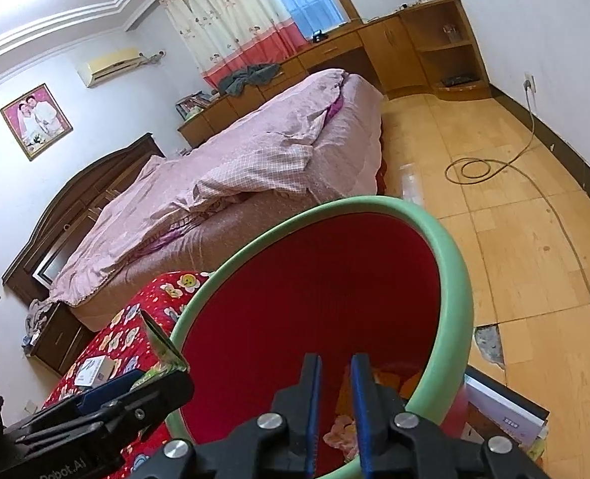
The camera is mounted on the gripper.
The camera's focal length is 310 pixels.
Operator: Find the distance between the spot at pixel [505, 237] and the camera. Tell me briefly.
Robot: Roughly 836 mm from the viewpoint.
Operator: Is the spot at pixel [289, 420] located more distant from the camera compared to the bin at [455, 287]?
Robot: nope
Operator: Which lies at a shorter distance from the camera: the spot at pixel [459, 117] or the spot at pixel [585, 242]? Answer in a sentence.
Robot: I'd say the spot at pixel [585, 242].
Operator: Estimate the distance that separates the bin at [455, 287] and the spot at pixel [307, 202]. Tell me briefly.
Robot: Around 632 mm, point to point.
Operator: What's the distance between the spot at pixel [129, 280] and the spot at pixel [459, 117]? Answer in a sentence.
Robot: I'd say 2071 mm.
Operator: What depth does the camera see the spot at pixel [129, 280] at? Tell me briefly.
Robot: Around 1158 mm.
Operator: Would you say the spot at pixel [307, 202] sits under 2000 mm away from the camera?
Robot: yep
Operator: Where along the depth axis is the spot at pixel [562, 304], counting from the camera? Answer in a sentence.
Robot: The depth is 559 mm.
